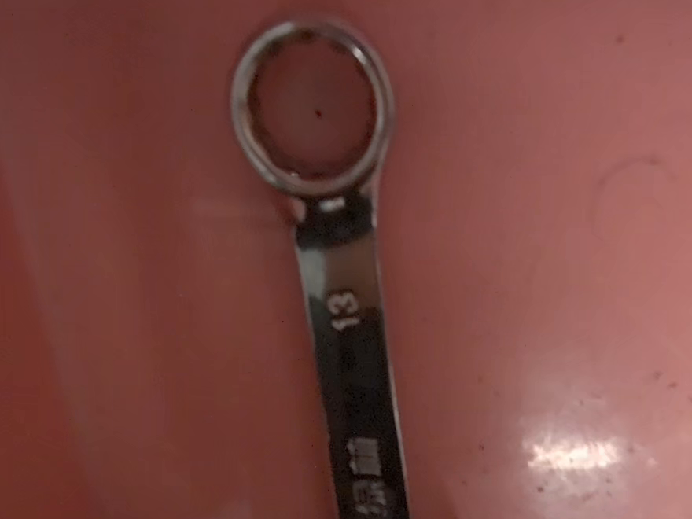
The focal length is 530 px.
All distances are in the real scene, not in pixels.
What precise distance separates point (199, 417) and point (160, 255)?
2.5 cm

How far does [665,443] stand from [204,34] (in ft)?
0.290

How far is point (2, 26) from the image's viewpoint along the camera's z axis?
0.242 ft

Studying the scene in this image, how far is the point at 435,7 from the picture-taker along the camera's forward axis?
0.069 metres

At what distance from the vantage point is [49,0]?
7.3 cm

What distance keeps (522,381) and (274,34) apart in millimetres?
58

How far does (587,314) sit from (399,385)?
0.099ft

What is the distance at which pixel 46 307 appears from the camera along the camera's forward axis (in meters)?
0.082

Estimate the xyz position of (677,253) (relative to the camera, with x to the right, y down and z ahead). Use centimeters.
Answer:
(4.8, -0.1, 7.3)

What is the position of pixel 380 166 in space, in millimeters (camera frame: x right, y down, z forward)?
(5, -12, 73)

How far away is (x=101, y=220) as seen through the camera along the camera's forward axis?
7.8 centimetres

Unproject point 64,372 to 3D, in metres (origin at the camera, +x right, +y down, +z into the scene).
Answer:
(-0.043, 0.017, 0.084)

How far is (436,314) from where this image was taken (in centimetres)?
7.8

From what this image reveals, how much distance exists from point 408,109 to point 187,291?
4.0 centimetres

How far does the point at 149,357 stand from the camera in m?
0.083

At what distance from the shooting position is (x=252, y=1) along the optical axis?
7.1cm

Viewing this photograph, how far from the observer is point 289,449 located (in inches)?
3.33

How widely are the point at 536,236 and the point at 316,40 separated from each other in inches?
1.53
